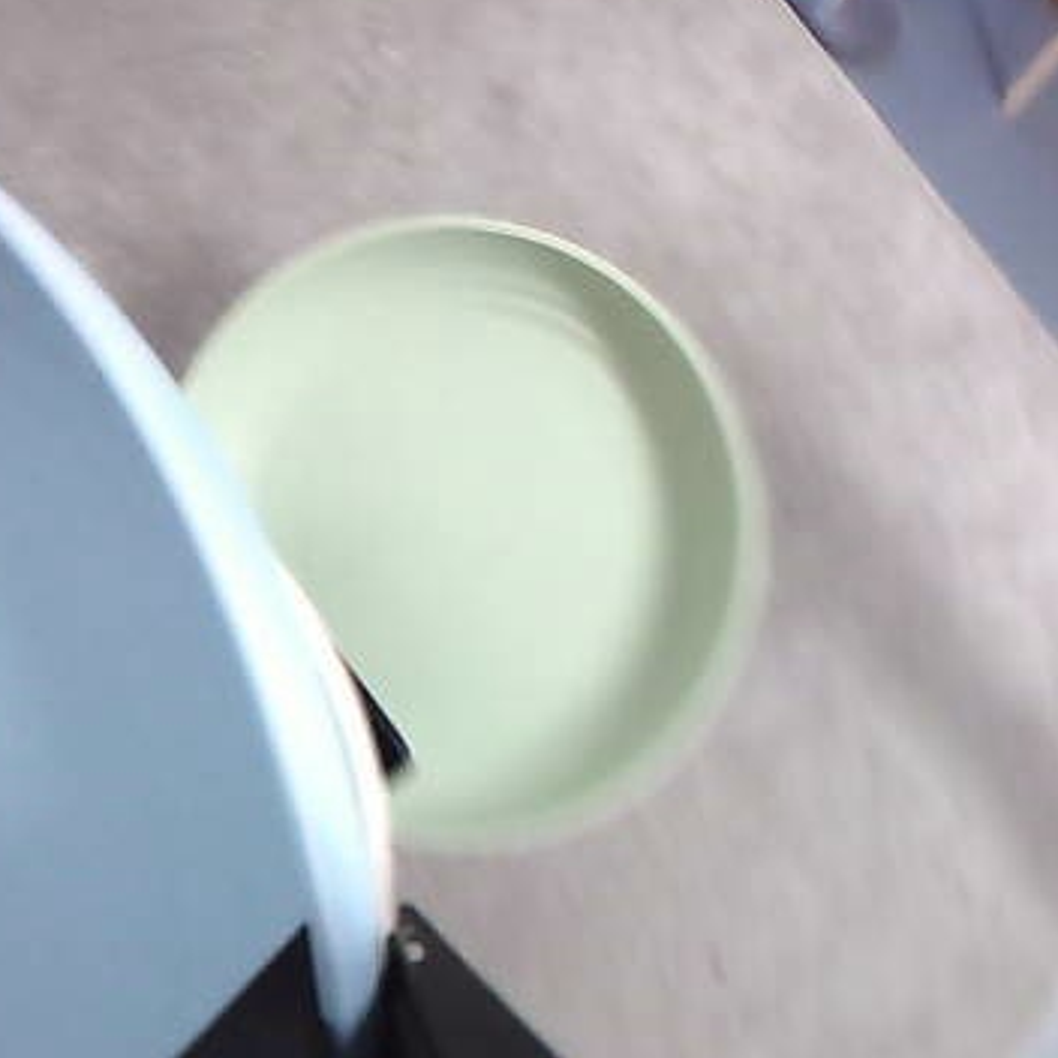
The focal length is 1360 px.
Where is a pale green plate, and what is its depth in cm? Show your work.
Location: (500, 467)
Edge pixels: (381, 227), (641, 782)
Size in the image = sqrt((641 - 381)**2 + (782 - 227)**2) = 613 px
Real size ~ 18.4 cm
Distance = focal length * real size / size in the image = 1360 * 18.4 / 613 = 40.8 cm
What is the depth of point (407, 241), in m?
0.41
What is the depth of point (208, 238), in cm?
56.4
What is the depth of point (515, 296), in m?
0.41
